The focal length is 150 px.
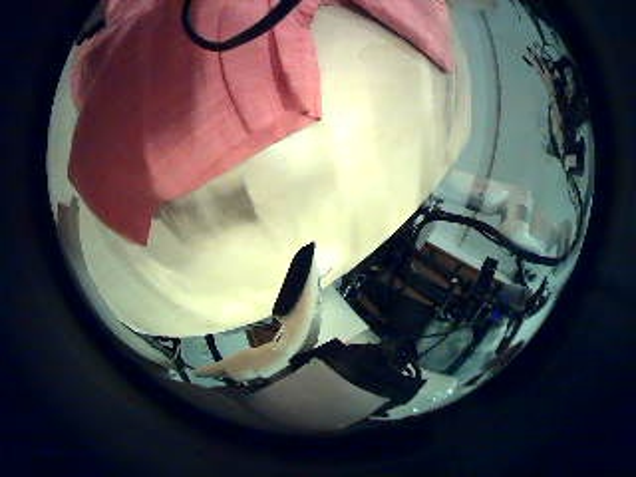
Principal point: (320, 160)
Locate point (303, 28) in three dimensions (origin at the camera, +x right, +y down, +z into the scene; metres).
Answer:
(-0.011, -0.082, 0.073)

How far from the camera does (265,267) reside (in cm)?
10.7

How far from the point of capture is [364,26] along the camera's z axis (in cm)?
10.1

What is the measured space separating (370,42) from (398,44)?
5.1 cm

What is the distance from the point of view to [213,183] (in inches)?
2.98

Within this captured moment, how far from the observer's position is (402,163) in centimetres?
17.5

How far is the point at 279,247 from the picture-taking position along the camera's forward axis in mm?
110

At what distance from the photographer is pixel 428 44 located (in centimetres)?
13.0

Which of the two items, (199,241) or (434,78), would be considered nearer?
(199,241)

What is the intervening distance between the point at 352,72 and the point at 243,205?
125mm

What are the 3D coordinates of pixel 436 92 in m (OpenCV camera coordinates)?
(0.192, -0.114, 0.196)

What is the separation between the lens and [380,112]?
0.132m

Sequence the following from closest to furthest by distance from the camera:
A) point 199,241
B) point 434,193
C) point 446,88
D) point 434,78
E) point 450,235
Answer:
point 199,241 → point 434,78 → point 446,88 → point 434,193 → point 450,235

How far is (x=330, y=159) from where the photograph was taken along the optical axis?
115 mm

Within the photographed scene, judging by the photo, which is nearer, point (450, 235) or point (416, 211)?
point (416, 211)

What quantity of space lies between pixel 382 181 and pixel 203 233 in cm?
17.0

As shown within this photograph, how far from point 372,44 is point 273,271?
223 mm

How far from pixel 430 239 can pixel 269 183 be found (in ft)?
5.988

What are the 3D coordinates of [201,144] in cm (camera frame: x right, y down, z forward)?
(-6.2, -0.9, 6.5)

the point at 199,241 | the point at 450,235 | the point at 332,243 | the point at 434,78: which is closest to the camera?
the point at 199,241

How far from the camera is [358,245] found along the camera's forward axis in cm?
17.0

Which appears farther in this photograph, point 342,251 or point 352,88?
point 342,251

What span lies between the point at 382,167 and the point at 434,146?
0.158 meters
